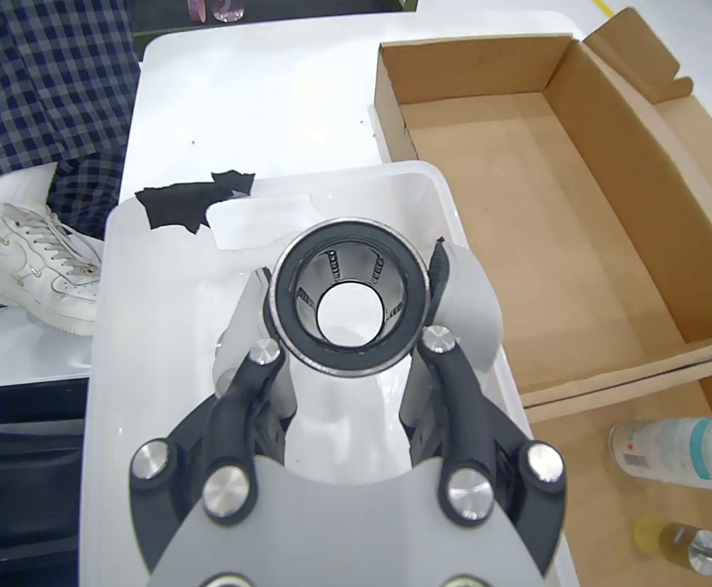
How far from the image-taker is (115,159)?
0.432m

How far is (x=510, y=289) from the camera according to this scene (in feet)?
0.881

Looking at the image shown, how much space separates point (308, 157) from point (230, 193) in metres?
0.155

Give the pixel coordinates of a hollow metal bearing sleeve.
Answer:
(375, 265)

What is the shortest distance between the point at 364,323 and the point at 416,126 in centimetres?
22.3

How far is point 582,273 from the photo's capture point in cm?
27.4

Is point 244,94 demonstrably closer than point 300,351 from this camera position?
No

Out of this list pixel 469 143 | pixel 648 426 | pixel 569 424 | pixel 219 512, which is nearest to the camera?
pixel 219 512

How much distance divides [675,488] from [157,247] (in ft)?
1.318

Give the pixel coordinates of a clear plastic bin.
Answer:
(141, 305)

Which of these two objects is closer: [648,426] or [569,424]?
[648,426]

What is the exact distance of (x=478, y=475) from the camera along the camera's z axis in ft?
0.198

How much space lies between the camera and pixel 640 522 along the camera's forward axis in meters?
0.209

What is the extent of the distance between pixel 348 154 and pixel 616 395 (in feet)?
0.951

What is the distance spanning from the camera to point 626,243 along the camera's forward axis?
284 millimetres

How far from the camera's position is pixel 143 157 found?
0.316 meters

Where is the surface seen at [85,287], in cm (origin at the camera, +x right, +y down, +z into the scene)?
(-32.5, -0.7, 38.3)

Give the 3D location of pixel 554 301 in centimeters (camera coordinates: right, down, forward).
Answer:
(16.5, 0.7, 26.5)

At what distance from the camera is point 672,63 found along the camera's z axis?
33.6 cm
